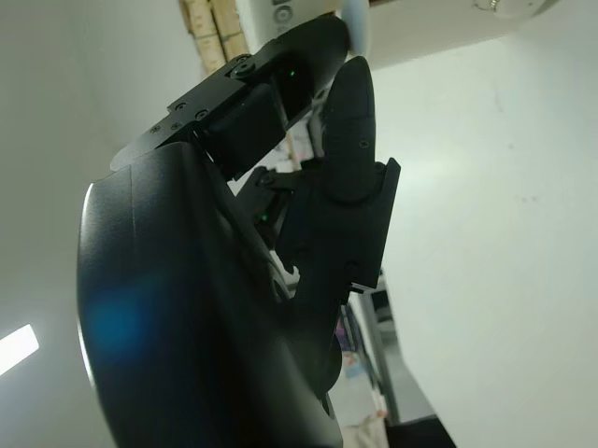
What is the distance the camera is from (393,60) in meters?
0.157
